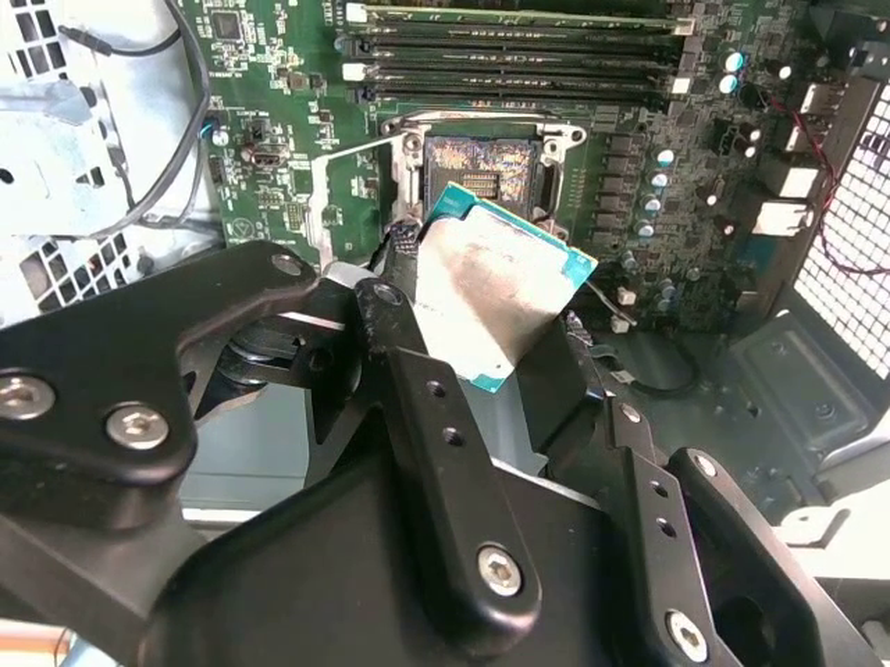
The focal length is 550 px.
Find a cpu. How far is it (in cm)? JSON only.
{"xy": [501, 298], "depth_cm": 14.4}
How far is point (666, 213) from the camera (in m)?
0.30
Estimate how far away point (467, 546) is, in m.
0.06
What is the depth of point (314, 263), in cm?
32.4
